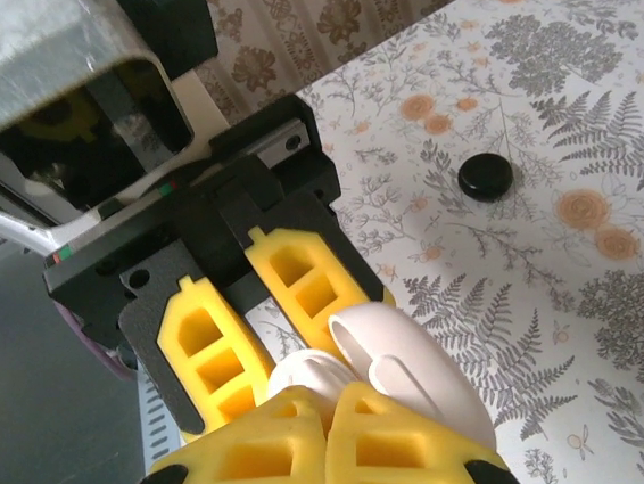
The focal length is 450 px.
What distance separates the point at (x=463, y=212) from the camera?
Options: 10.2 in | 16.5 in | 26.9 in
Answer: 16.5 in
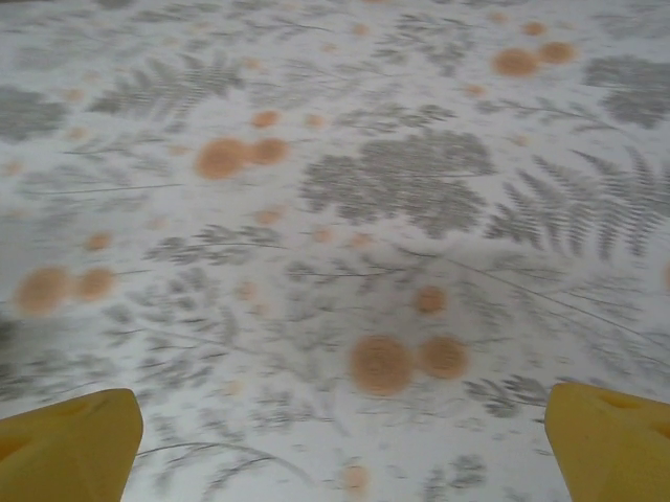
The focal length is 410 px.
What distance separates the point at (x=473, y=390) from the camera?
Options: 9.8 in | 43.5 in | 91.8 in | 20.6 in
Answer: 9.8 in
